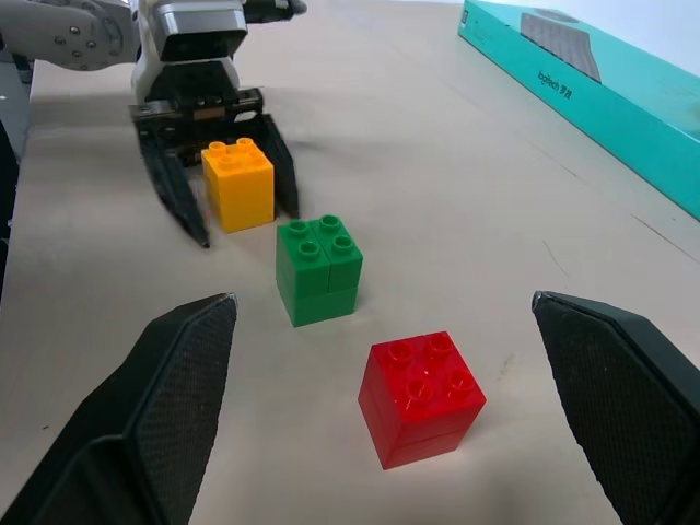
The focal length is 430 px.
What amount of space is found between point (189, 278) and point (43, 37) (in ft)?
0.60

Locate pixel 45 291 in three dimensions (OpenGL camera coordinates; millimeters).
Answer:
(-133, -13, -189)

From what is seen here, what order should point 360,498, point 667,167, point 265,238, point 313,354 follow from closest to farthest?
point 360,498, point 313,354, point 265,238, point 667,167

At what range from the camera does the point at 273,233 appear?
0.24m

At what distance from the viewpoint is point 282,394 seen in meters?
0.17

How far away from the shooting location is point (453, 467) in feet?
0.50

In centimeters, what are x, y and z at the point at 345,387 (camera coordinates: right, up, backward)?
(0.0, -5.1, -17.2)

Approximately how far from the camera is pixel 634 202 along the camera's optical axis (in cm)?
32.2

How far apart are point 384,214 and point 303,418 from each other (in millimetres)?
140

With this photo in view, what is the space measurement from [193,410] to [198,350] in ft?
0.03

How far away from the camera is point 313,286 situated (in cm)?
18.2

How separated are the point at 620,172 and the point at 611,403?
35.3 cm

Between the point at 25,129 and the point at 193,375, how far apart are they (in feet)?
1.01

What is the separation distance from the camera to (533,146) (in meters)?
0.37

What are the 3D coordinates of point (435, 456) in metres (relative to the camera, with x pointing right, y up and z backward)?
(0.033, -0.071, -0.156)

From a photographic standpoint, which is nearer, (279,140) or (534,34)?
(279,140)

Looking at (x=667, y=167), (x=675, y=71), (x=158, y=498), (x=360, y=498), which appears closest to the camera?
(x=158, y=498)

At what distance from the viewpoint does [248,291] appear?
0.20 m

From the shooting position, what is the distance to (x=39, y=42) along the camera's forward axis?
255mm

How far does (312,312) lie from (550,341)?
11.5 centimetres

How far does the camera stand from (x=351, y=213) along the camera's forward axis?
25.7cm

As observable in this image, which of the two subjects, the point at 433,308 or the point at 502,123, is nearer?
the point at 433,308

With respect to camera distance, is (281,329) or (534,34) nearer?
(281,329)
